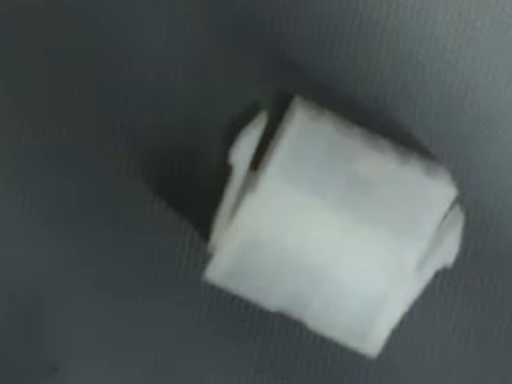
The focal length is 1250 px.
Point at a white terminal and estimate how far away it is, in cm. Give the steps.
Position in the image: (330, 235)
Edge pixels: (230, 178), (435, 275)
Apparent size = sqrt((435 - 230)^2 + (275 - 178)^2) = 227 px
Actual size: about 2.8 cm
Distance from the camera = focal length * actual size / apparent size = 1250 * 2.8 / 227 = 15.4 cm
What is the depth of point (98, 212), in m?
0.17
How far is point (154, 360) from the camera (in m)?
0.17
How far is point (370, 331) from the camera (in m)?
0.16
